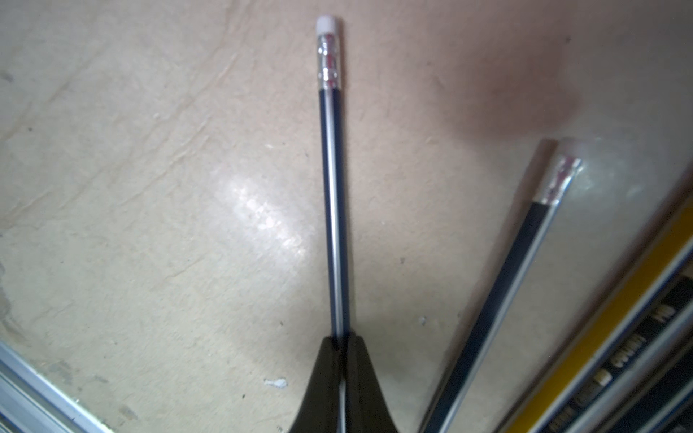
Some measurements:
Question: Tell me how far into the scene point 450,399 sits, measured from the camera. Answer in cm. No need to be exact.
Answer: Point 450,399 sits about 9 centimeters away.

Question: If I'm looking through this camera, how far away is point 158,28, in cm? No need to be exact.
Answer: It's 8 centimeters away.

Question: Estimate the distance from the camera to point 467,153. Answer in cm. No need to be exact.
Answer: Estimated at 8 centimeters.

Question: distance camera point 87,270
Answer in cm. No need to be exact.
Answer: 10 centimeters from the camera.

Question: please estimate depth for point 551,396
Answer in cm. No need to be exact.
Answer: Point 551,396 sits about 9 centimeters away.

Question: what depth is point 552,34 at
Answer in cm. No need to be exact.
Answer: Depth: 7 centimeters.

Question: How far is point 271,92 from me, looking through this camera, in cm? No need to be exact.
Answer: It's about 8 centimeters away.

